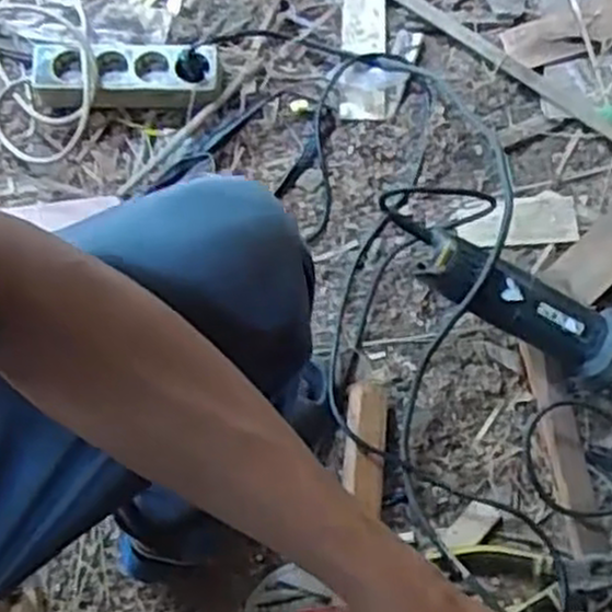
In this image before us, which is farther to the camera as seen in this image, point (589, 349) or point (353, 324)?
point (353, 324)

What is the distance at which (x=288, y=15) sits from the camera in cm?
106.1

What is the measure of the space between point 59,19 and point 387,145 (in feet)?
1.38

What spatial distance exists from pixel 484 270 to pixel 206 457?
483 mm

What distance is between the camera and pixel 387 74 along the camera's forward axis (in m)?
1.01

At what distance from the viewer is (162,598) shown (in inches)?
32.18

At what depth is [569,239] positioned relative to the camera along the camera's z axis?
35.68 inches

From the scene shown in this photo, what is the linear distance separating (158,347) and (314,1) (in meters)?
0.81

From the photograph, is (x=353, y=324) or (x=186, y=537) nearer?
(x=186, y=537)

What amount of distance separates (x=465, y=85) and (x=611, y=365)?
39.0 cm

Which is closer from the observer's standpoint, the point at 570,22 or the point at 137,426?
the point at 137,426

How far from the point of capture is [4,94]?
104.1 centimetres

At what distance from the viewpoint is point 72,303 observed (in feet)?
1.18

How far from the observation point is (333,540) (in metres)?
0.36

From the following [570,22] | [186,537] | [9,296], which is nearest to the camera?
[9,296]

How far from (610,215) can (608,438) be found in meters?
0.25

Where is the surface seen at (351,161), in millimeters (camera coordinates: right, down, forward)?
(52, -159, 970)

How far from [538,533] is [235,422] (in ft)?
1.67

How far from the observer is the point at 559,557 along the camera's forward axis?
76.3 cm

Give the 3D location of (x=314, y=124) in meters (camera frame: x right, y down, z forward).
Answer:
(0.011, -0.205, 0.998)

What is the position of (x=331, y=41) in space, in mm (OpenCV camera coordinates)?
(32, -315, 1053)

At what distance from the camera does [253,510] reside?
0.37 metres

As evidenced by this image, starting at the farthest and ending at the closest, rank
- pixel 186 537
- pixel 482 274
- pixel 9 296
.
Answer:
pixel 482 274, pixel 186 537, pixel 9 296
